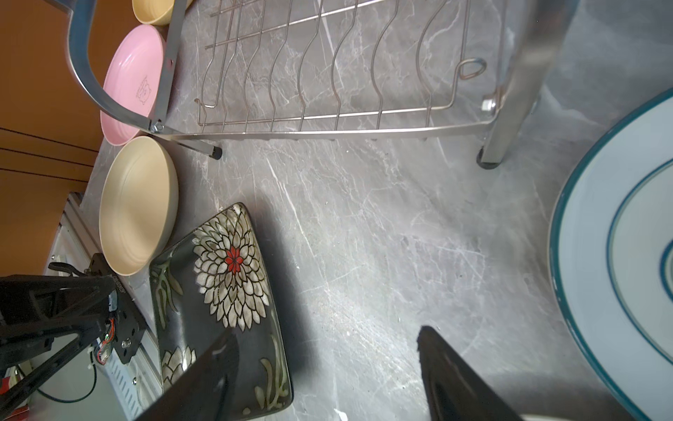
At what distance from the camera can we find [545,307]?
0.519 feet

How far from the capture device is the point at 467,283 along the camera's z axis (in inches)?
7.03

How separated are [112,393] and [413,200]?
52.9 centimetres

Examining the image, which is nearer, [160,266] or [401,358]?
[401,358]

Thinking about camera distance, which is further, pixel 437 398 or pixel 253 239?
pixel 253 239

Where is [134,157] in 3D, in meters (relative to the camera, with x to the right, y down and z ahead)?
(-0.323, -0.072, 0.393)

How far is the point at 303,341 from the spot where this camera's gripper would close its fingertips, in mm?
162

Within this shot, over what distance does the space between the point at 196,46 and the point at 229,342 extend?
437mm

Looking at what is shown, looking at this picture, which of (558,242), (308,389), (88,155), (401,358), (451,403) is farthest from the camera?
(88,155)

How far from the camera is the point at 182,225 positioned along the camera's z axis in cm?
34.4

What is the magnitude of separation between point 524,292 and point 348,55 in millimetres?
247

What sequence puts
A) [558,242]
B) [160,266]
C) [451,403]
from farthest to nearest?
[160,266]
[558,242]
[451,403]

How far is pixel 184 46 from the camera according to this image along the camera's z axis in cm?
39.1

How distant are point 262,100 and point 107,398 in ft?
1.637

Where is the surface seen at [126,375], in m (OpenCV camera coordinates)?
(-0.309, 0.246, 0.361)

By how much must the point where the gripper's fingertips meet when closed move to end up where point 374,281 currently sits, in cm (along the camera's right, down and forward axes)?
(4.2, 1.4, 11.6)

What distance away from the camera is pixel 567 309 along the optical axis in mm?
138

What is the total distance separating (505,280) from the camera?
0.169 meters

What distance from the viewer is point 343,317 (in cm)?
21.9

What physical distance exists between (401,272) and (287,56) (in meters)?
0.260

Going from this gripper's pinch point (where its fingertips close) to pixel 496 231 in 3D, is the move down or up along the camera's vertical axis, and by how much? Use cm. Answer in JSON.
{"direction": "up", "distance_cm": 3.1}

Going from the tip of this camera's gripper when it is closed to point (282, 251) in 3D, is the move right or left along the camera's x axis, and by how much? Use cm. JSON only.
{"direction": "left", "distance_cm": 4.9}

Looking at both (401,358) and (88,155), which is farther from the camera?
(88,155)

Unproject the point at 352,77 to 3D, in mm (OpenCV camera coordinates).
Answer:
(25, -121, 241)

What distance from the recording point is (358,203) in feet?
0.736

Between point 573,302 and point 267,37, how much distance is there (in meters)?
0.375

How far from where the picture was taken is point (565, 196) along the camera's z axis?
0.143m
